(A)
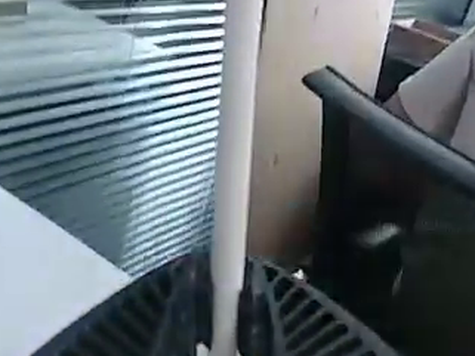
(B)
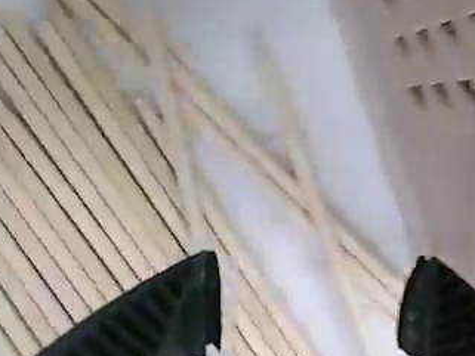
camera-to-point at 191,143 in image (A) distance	1.020 m
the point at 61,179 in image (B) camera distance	0.215 m
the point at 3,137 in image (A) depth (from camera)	0.783 m
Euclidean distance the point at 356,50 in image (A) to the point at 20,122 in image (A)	0.580 m
